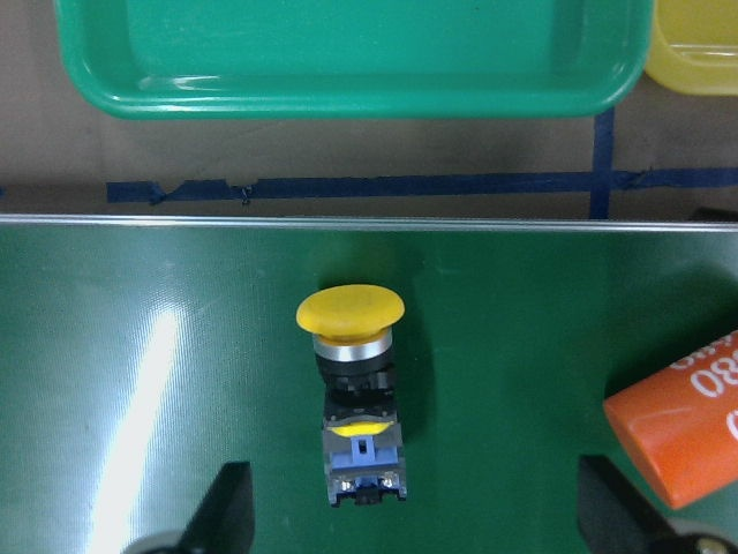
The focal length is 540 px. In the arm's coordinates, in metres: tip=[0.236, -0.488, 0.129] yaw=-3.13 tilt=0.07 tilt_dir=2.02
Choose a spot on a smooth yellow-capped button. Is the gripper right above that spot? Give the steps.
Smooth yellow-capped button: pixel (349, 314)
Where the gripper would land: (400, 415)
Gap right in the picture ≈ -0.018 m
Gap up in the picture ≈ 0.037 m
Picture right, in the arm's axes = (cos(yaw), sin(yaw)) = (cos(-3.13), sin(-3.13)) = (-1.000, -0.012)
Picture up, in the arm's axes = (-sin(yaw), cos(yaw)) = (0.012, -1.000)
Move = gap right × picture right + gap up × picture up = -0.018 × (-1.000, -0.012) + 0.037 × (0.012, -1.000) = (0.018, -0.037) m
New position = tip + move = (0.236, -0.488) + (0.018, -0.037) = (0.254, -0.525) m
Length of the move = √(0.018² + (-0.037)²) = 0.041 m
Lined up (within 0.02 m)? 0.041 ≥ 0.02, so no
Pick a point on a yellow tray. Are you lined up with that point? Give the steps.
Yellow tray: pixel (693, 57)
Where the gripper would land: (400, 415)
Gap right in the picture ≈ 0.140 m
Gap up in the picture ≈ 0.136 m
Picture right, in the arm's axes = (cos(yaw), sin(yaw)) = (cos(-3.13), sin(-3.13)) = (-1.000, -0.012)
Picture up, in the arm's axes = (-sin(yaw), cos(yaw)) = (0.012, -1.000)
Move = gap right × picture right + gap up × picture up = 0.140 × (-1.000, -0.012) + 0.136 × (0.012, -1.000) = (-0.138, -0.138) m
New position = tip + move = (0.236, -0.488) + (-0.138, -0.138) = (0.098, -0.626) m
Length of the move = √((-0.138)² + (-0.138)²) = 0.195 m
Lined up (within 0.02 m)? 0.195 ≥ 0.02, so no
